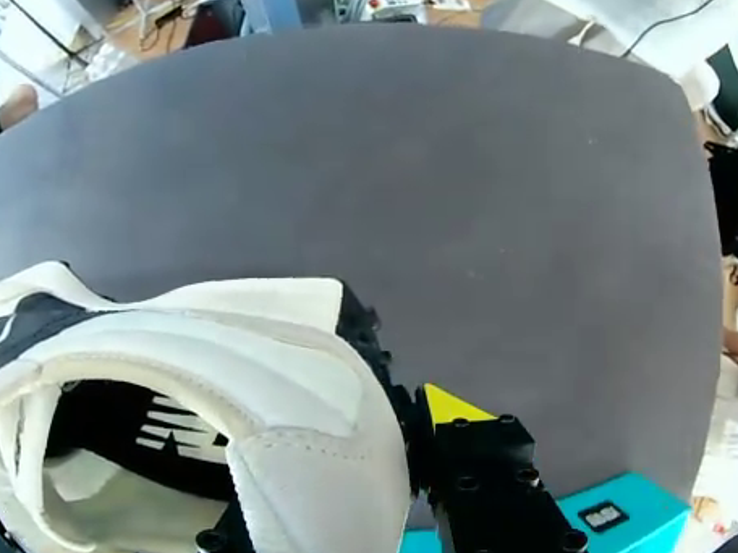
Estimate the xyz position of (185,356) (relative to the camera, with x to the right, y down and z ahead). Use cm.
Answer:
(-4.5, 2.0, 7.4)

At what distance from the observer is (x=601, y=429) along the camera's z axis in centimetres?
33.9

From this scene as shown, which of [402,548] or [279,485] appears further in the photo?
[402,548]

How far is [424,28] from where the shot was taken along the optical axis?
35.5cm

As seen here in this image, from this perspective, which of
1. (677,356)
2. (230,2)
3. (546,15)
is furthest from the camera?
(230,2)

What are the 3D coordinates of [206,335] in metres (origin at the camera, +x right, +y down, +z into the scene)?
(-0.042, 0.016, 0.080)

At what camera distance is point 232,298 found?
106mm

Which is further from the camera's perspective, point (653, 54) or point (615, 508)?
point (653, 54)

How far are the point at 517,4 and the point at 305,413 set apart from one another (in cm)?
82.2

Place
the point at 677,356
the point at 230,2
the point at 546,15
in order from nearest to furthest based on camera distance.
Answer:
the point at 677,356
the point at 546,15
the point at 230,2

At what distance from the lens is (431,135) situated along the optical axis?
350 mm

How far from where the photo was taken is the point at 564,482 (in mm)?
336

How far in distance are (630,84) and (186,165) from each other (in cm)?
64.5

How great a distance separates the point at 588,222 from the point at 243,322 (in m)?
0.40

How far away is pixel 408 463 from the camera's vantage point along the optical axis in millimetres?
90

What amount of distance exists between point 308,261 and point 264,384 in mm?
277

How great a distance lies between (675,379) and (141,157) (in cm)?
80.9

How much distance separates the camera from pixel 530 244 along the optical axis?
34.6cm

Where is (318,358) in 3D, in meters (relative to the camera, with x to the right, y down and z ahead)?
(-0.013, 0.021, 0.085)

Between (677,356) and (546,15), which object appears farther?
(546,15)

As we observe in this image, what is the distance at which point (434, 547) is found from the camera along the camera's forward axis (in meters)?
0.30

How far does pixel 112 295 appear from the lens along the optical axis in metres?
0.34

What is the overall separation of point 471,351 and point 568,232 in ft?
0.59
